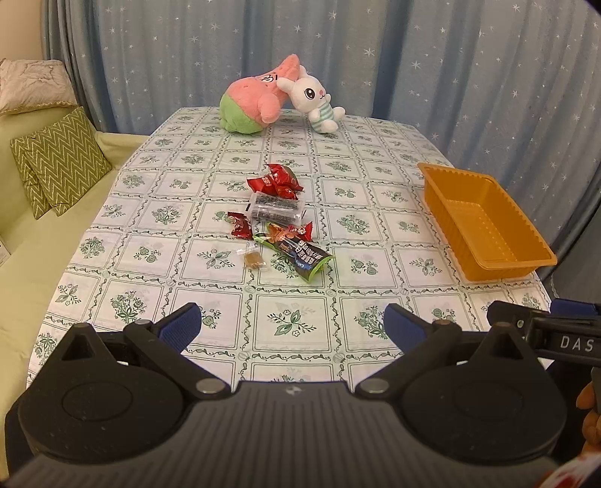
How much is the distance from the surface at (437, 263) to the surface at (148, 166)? 0.583 meters
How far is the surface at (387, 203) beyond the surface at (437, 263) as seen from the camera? 0.103 meters
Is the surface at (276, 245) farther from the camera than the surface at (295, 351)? yes
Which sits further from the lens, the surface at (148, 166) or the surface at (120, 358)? the surface at (148, 166)
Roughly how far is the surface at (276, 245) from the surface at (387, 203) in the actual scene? 0.246 meters
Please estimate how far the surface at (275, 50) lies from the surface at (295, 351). 0.943 meters
